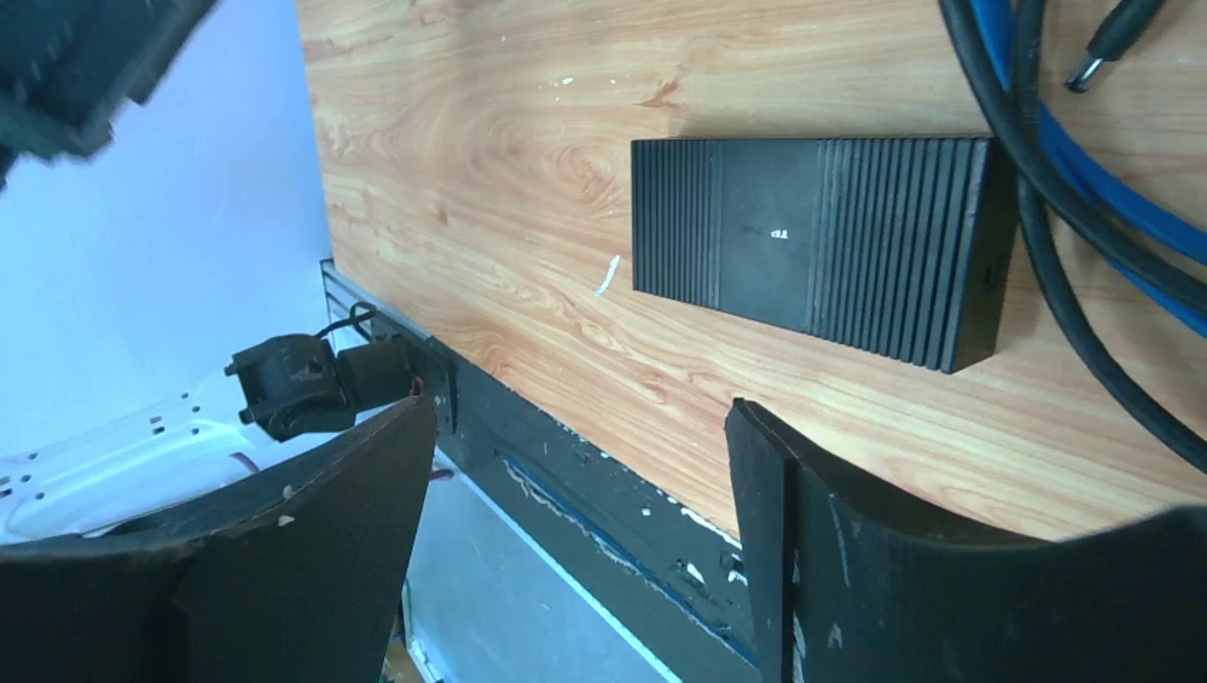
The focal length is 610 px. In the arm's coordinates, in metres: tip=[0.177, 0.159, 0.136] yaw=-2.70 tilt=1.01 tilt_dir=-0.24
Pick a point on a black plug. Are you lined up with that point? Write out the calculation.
Black plug: at (1120, 32)
Going straight down, the gripper lands at: (807, 332)
Error right in the picture ≈ 0.065 m
Error up in the picture ≈ 0.086 m
Picture right, in the arm's axes = (cos(yaw), sin(yaw)) = (cos(-2.70), sin(-2.70)) = (-0.904, -0.427)
Picture up, in the arm's axes = (-sin(yaw), cos(yaw)) = (0.427, -0.904)
Move = error right × picture right + error up × picture up = 0.065 × (-0.904, -0.427) + 0.086 × (0.427, -0.904) = (-0.022, -0.105) m
New position = tip + move = (0.177, 0.159) + (-0.022, -0.105) = (0.155, 0.054) m
Distance to move = √((-0.022)² + (-0.105)²) = 0.107 m
Lined up (within 0.02 m)? 0.107 ≥ 0.02, so no
